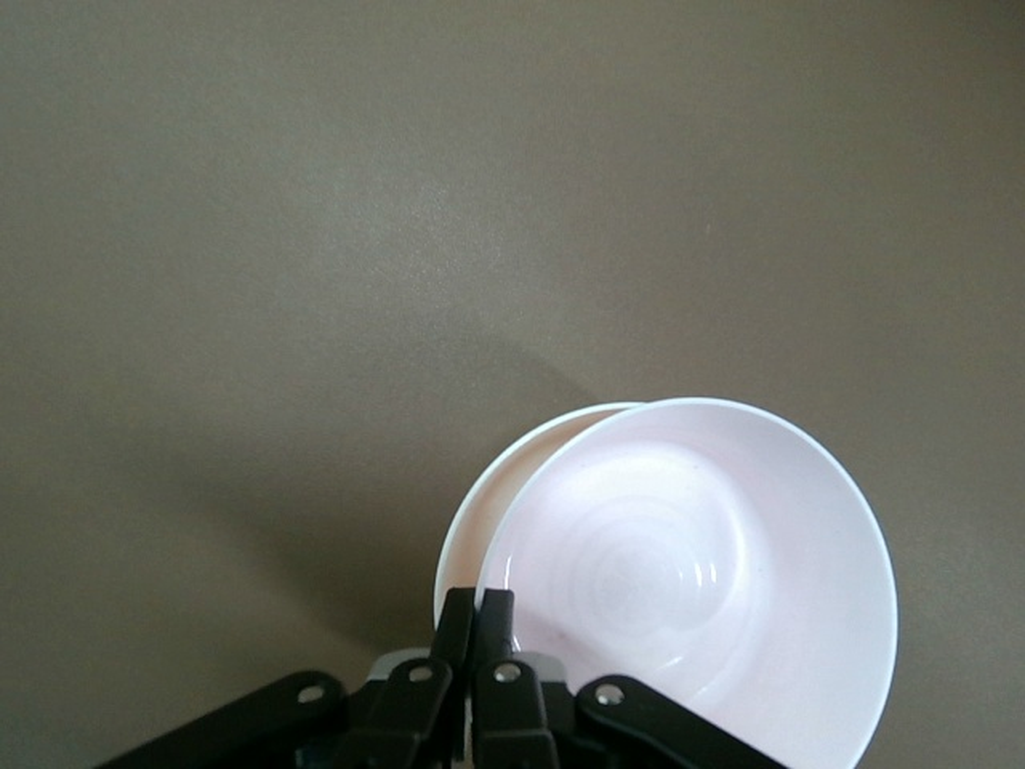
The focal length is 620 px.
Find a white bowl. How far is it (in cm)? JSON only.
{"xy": [692, 551], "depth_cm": 20.0}
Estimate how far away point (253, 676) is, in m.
0.217
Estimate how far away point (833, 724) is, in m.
0.161
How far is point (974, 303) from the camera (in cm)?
24.8
